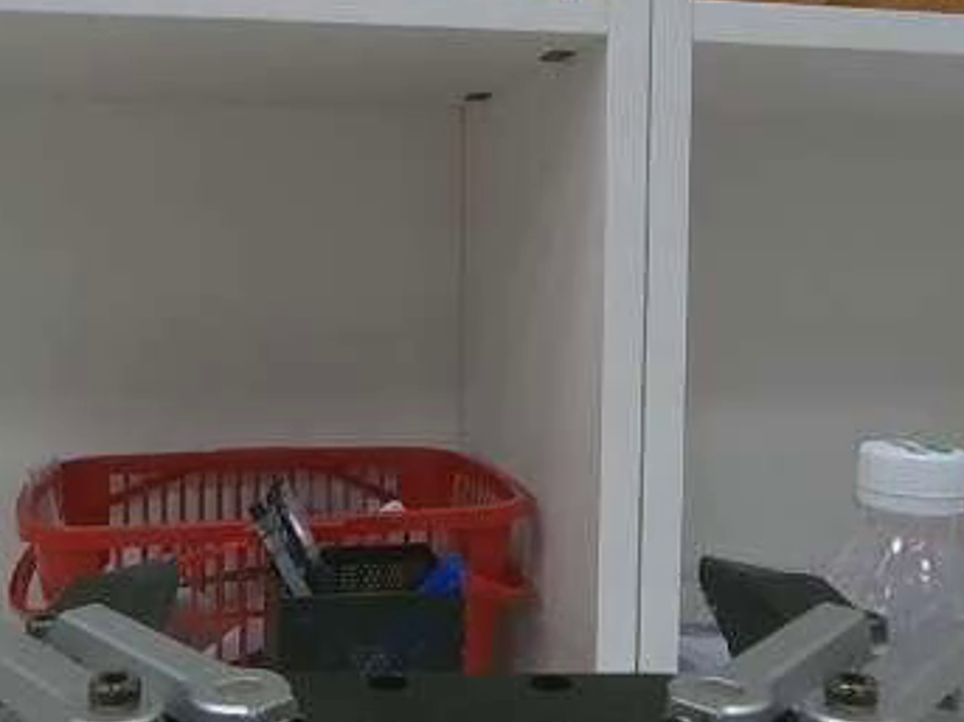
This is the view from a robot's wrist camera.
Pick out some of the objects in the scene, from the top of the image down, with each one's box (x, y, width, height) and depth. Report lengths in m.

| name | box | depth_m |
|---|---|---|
| red plastic basket | [8, 449, 529, 225] | 0.634 |
| black pen holder | [267, 545, 197, 132] | 0.415 |

